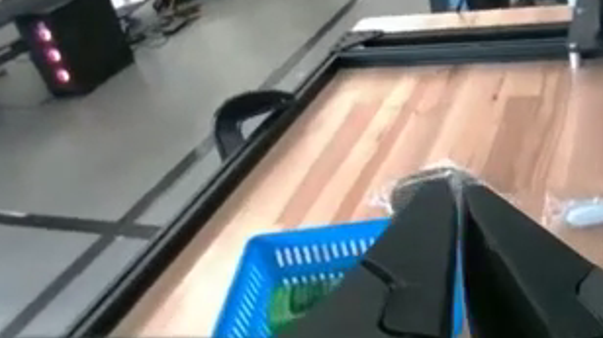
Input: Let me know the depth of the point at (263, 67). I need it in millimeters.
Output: It's 3385 mm away.
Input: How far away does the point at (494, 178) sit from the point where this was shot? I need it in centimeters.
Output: Depth: 56.6 cm.
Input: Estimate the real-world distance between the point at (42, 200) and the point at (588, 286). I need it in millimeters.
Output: I get 2860 mm.
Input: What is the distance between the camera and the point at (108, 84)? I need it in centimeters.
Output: I'd estimate 374.4 cm.
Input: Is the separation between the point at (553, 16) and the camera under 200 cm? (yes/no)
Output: yes
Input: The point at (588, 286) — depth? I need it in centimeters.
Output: That's 6.6 cm.
